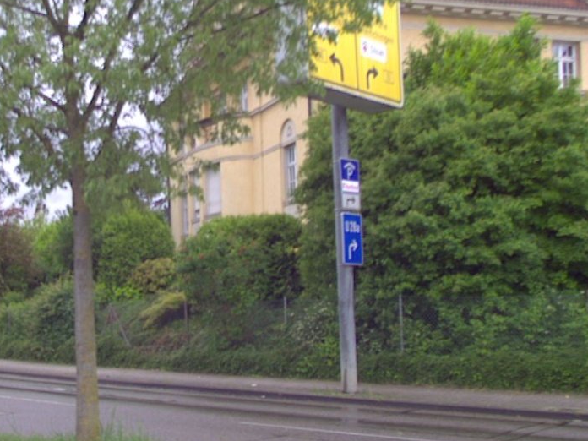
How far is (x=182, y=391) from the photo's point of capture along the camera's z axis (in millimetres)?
16909

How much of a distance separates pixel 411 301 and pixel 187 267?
5185 mm

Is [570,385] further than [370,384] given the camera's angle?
No

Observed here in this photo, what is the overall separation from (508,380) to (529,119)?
4.63m

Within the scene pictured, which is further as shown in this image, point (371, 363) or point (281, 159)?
point (281, 159)

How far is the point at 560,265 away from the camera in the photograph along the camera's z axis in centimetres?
1707

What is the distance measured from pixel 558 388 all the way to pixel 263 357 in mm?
6080

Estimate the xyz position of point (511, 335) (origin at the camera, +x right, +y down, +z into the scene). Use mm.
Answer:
(3885, 2088, 16464)

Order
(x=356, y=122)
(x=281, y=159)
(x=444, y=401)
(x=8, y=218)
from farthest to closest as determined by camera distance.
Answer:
(x=8, y=218) → (x=281, y=159) → (x=356, y=122) → (x=444, y=401)

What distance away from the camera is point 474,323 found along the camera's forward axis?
1654 centimetres

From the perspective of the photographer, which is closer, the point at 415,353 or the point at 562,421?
the point at 562,421

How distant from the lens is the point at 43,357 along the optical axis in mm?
23904

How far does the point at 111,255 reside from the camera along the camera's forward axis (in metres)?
26.8

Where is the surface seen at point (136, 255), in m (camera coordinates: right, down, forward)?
(-5.03, 1.06, 26.73)

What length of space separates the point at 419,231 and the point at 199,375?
621 cm

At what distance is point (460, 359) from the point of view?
16.1 meters

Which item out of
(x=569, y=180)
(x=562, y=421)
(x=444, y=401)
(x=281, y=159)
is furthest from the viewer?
(x=281, y=159)

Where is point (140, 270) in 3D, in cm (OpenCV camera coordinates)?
(-482, 151, 2627)

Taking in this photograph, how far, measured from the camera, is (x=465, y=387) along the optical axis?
52.0 ft

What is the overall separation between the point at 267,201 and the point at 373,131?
426 inches

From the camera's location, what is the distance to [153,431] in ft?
34.9

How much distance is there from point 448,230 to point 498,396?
3106mm

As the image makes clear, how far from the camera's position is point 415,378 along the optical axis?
16.4 m
